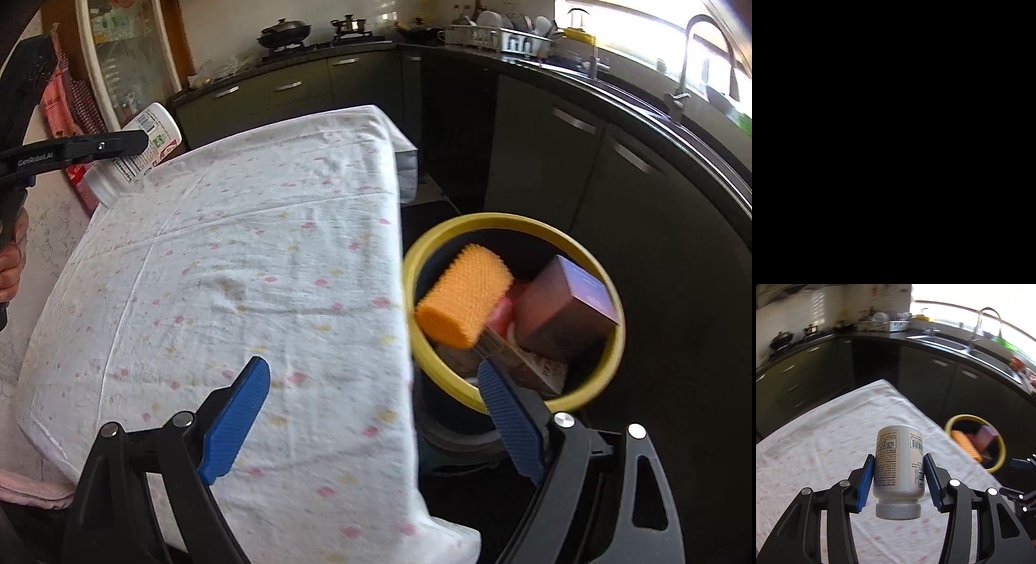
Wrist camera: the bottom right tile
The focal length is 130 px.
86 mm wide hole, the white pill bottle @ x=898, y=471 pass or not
yes
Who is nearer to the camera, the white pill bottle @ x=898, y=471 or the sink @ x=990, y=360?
white pill bottle
